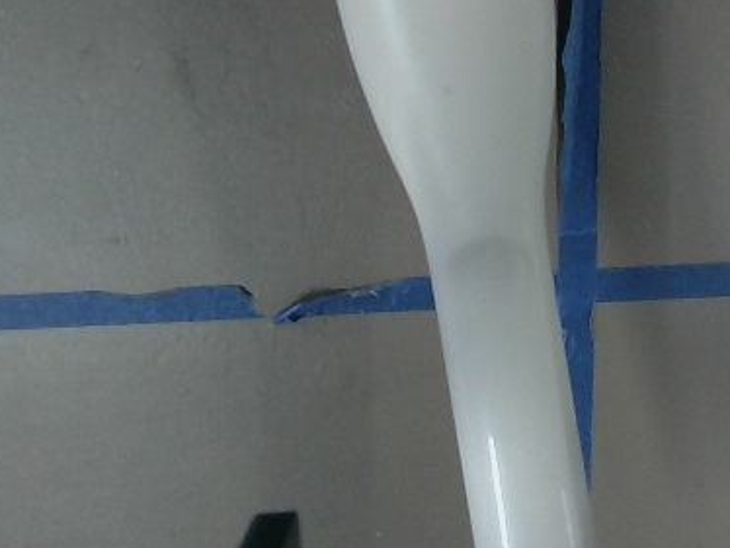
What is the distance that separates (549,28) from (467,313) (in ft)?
0.17

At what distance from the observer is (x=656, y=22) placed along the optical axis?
19.9 centimetres

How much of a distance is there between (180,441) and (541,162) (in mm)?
140

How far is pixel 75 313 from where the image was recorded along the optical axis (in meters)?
0.24

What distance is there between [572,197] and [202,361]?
0.10 m

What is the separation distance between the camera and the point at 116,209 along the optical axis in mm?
227

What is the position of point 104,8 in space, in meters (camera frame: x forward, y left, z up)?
(0.206, 0.058, 0.060)

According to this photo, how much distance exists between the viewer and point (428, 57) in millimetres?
153

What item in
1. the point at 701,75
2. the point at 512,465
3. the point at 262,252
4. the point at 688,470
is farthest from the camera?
the point at 688,470

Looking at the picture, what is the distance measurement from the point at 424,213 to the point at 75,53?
0.10 meters

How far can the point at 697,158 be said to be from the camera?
212 millimetres

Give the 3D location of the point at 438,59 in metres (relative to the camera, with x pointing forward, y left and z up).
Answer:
(0.153, -0.012, 0.037)

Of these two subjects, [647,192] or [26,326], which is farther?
[26,326]

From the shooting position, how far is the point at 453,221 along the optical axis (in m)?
0.16

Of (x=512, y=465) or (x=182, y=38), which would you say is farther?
(x=182, y=38)

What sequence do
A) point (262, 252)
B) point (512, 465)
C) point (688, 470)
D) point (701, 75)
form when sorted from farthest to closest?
1. point (688, 470)
2. point (262, 252)
3. point (701, 75)
4. point (512, 465)

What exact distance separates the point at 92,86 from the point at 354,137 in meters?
0.06

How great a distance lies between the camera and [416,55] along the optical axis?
153 millimetres

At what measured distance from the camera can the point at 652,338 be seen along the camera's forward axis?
23.4 centimetres

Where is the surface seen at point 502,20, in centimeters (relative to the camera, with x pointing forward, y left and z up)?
(15.0, -2.3, 4.3)

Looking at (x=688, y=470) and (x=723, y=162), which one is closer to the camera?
(x=723, y=162)

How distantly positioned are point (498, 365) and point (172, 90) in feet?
0.34

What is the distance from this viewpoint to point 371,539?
0.27m
